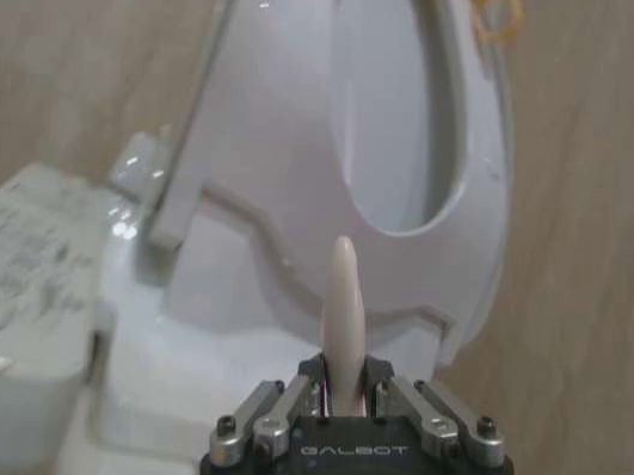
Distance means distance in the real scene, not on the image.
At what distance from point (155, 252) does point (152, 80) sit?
1.200 ft

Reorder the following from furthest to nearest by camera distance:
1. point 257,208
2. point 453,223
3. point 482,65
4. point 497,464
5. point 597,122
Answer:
point 597,122 > point 482,65 > point 453,223 > point 257,208 > point 497,464

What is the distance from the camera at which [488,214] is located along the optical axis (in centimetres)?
45.6

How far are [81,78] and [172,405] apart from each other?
17.40 inches

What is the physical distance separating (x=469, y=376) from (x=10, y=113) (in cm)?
82.6

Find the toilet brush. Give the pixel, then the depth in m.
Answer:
[342, 316], 0.179 m

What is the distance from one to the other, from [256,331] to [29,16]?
459 millimetres

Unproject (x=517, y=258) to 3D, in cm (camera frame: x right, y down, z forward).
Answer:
(40.5, 3.2, 76.1)

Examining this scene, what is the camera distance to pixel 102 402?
0.839 ft

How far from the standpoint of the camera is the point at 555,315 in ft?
2.194

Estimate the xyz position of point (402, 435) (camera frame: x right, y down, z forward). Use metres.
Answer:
(0.027, 0.047, 0.121)

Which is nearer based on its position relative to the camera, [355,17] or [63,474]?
[63,474]

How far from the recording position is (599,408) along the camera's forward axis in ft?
1.885

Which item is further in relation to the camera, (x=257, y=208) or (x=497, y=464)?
(x=257, y=208)

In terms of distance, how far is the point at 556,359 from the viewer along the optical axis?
0.645 meters

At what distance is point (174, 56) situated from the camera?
61.8 centimetres

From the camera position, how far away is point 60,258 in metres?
0.222

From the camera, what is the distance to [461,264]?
443mm
